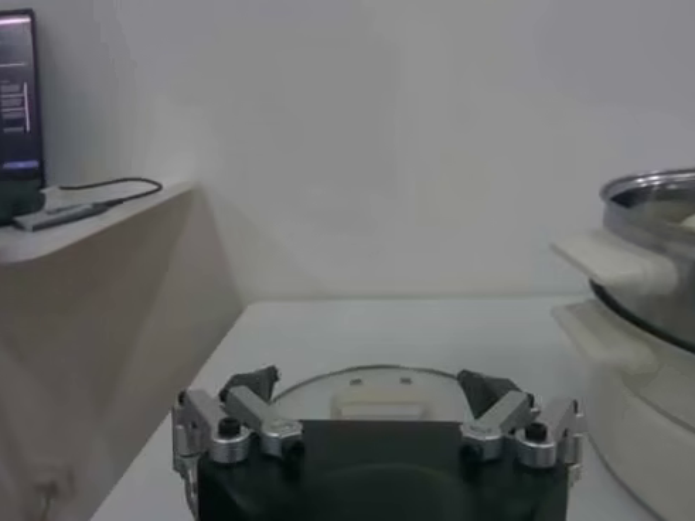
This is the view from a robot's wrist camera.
Is the spot at pixel x=639, y=337 nearer than 18 centimetres to the camera or not? (yes/no)
no
How far into the scene is the spot at pixel x=109, y=186, counting from the camera, in cm? No need to be exact. Digits only.
62
How far back from the lens is the spot at pixel x=510, y=166, in cm? No need to be exact. Digits only.
66
Give me the depth of the spot at pixel x=571, y=126. (Unit: cm) No need to be exact. Digits only.
63
I want to know how far the spot at pixel x=196, y=333 is from the camera. (Unit: cm) No need to be exact. Digits only.
80
what is distance of the spot at pixel x=6, y=336 to the camera
(Unit: cm) No need to be exact. Digits only.
86
The spot at pixel x=639, y=337 to the spot at pixel x=6, y=336, how far, in cm? No need to be exact. Digits only.
100
Where along the depth axis is the spot at pixel x=302, y=121, counting from the camera, in cm? No need to be exact. Digits only.
68
